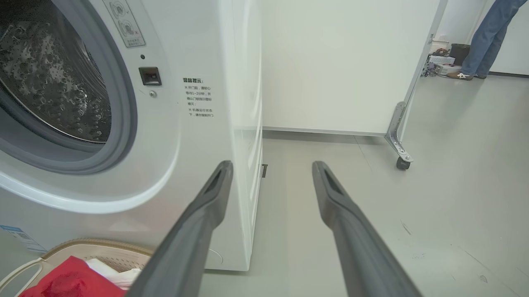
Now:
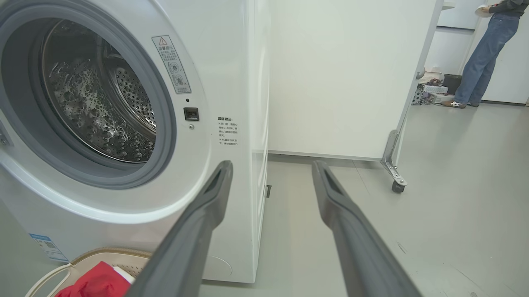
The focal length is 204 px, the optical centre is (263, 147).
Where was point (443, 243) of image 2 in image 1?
[451, 222]
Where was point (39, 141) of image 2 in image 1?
out of view
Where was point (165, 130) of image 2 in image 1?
[120, 100]
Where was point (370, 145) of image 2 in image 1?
[373, 119]
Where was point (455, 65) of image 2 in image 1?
[463, 34]
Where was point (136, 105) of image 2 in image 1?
hidden
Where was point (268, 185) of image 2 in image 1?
[264, 164]
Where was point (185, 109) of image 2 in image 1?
[141, 69]
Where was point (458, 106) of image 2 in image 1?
[464, 77]
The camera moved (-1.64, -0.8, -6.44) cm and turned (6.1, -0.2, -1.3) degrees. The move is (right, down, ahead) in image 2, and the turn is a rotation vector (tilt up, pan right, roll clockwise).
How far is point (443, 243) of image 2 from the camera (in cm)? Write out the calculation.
In image 1: (451, 222)
Lens distortion: too large to triangulate
Estimated depth: about 58.7 cm
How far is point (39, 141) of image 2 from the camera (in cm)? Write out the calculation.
In image 1: out of view, so can't triangulate
Estimated depth: about 34.0 cm
